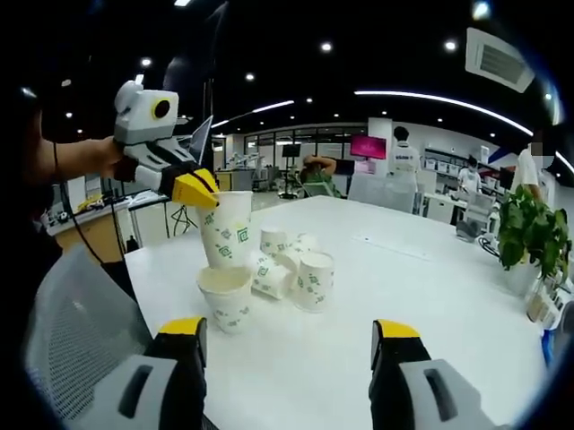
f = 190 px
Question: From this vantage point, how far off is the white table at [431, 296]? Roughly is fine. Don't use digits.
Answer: Two hundred ninety-three millimetres

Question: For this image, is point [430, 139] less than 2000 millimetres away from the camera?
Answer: Nope

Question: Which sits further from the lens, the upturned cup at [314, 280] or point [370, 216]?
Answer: Point [370, 216]

